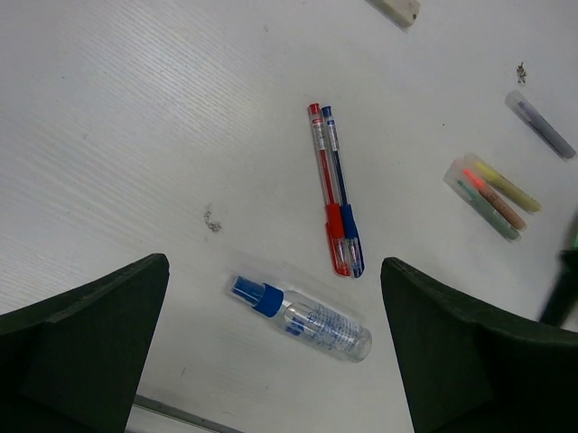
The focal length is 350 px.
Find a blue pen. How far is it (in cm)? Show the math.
Pixel: (352, 236)
Edge pixels: (326, 106), (360, 275)
Size in pixels = √((360 - 326)² + (275 - 106)²) = 172 px
Actual size ≈ 14.7 cm
Distance from the camera = focal length · actual size / size in pixels = 350 · 14.7 / 172 = 29.9 cm
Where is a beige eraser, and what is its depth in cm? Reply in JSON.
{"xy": [406, 17], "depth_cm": 30.3}
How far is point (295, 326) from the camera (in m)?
0.28
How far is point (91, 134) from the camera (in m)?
0.24
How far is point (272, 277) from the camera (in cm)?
29.1
